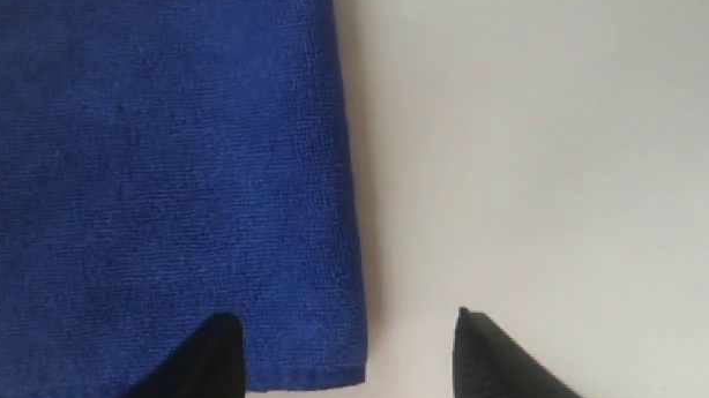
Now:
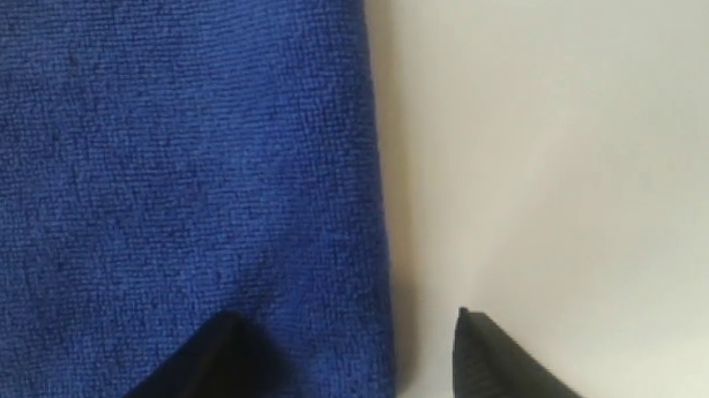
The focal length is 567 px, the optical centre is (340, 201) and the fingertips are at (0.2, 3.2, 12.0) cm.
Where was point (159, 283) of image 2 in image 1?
[186, 274]
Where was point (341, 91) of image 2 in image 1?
[324, 130]
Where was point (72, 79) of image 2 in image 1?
[120, 121]
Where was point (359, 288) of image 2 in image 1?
[341, 274]
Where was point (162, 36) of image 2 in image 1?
[188, 89]
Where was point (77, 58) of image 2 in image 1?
[124, 106]
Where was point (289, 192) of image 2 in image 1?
[284, 204]
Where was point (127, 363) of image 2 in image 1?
[160, 336]
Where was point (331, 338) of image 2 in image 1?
[321, 313]
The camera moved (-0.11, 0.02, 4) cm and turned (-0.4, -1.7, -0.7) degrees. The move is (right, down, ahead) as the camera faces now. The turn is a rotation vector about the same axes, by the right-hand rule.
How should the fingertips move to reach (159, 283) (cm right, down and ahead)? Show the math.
Match in image 1: (186, 274)
Lens distortion: small
Without the rotation = (186, 274) rotated by (0.4, 1.7, 0.7) degrees = (203, 268)
Shift in x = 203 − 159 = 44 px
Pixels from centre = 203 − 340 = -137 px
Depth = (focal length × move right − pixels from centre × move ahead) ÷ shift = (567 × (-0.11) − (-137) × 4) ÷ 44 = (-62.37 − (-548)) ÷ 44 = 485.63 ÷ 44 = 11.0 cm
Right of the camera = (x − centre x) × depth ÷ focal length = (159 − 340) × 11.0 ÷ 567 = -3.5 cm
Down from the camera = (y − centre y) × depth ÷ focal length = (283 − 201) × 11.0 ÷ 567 = 1.6 cm
From the fingertips = (right, down, depth) − fingertips = (-3.5, 1.6, 11.0) − (0.2, 3.2, 12.0) = (-3.7, -1.6, -1.0) cm
Is that point where the fingertips would close? no
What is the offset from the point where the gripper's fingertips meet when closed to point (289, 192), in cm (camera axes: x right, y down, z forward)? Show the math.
Match in image 1: (284, 204)
Lens distortion: small, but the parallax is too slight for a reliable depth
Depth ≈ 11.3 cm
Right of the camera = (x − centre x) × depth ÷ focal length = (289 − 340) × 11.3 ÷ 567 = -1.0 cm
Down from the camera = (y − centre y) × depth ÷ focal length = (192 − 201) × 11.3 ÷ 567 = -0.2 cm
From the fingertips = (right, down, depth) − fingertips = (-1.0, -0.2, 11.3) − (0.2, 3.2, 12.0) = (-1.2, -3.4, -0.7) cm
Is that point where the fingertips would close? no
